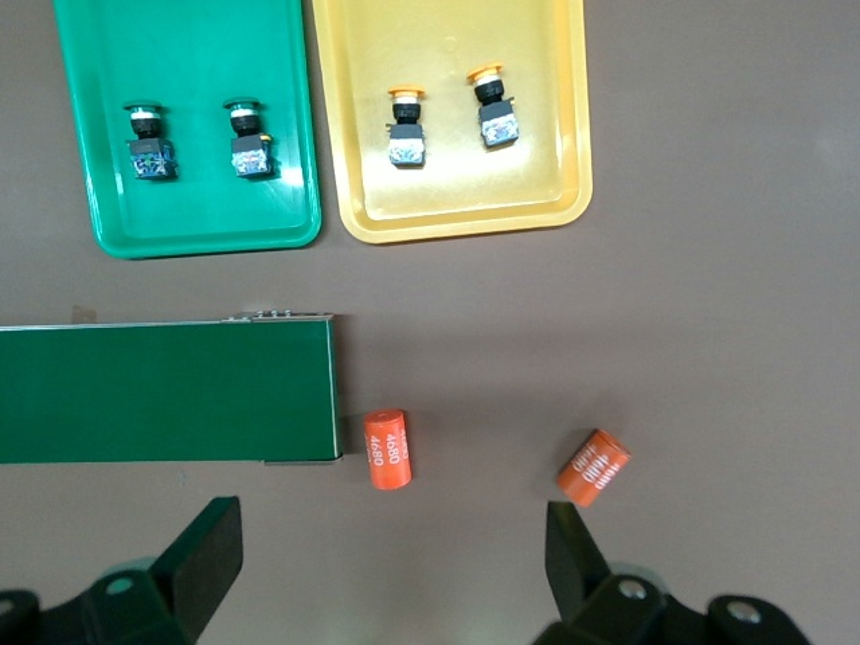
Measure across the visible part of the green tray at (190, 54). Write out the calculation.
Physical size ≈ 25.1 cm
Edge pixels: (78, 133), (310, 111)
Apparent size = sqrt((310 - 78)^2 + (133 - 111)^2) = 233 px
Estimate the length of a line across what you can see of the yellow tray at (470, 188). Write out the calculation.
Physical size ≈ 26.2 cm
Edge pixels: (329, 122), (586, 108)
Apparent size = sqrt((586 - 329)^2 + (122 - 108)^2) = 257 px
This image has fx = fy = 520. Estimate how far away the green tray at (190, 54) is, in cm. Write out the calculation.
Depth = focal length * physical size / apparent size = 520 * 25.1 / 233 = 56.0 cm
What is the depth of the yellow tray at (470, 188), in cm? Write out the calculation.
Depth = focal length * physical size / apparent size = 520 * 26.2 / 257 = 53.0 cm
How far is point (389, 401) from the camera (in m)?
0.608
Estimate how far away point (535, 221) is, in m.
0.544
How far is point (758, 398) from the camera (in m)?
0.591
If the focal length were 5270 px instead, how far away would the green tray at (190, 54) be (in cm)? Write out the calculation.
Depth = focal length * physical size / apparent size = 5270 * 25.1 / 233 = 567.7 cm
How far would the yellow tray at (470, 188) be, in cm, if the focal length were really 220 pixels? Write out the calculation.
Depth = focal length * physical size / apparent size = 220 * 26.2 / 257 = 22.4 cm
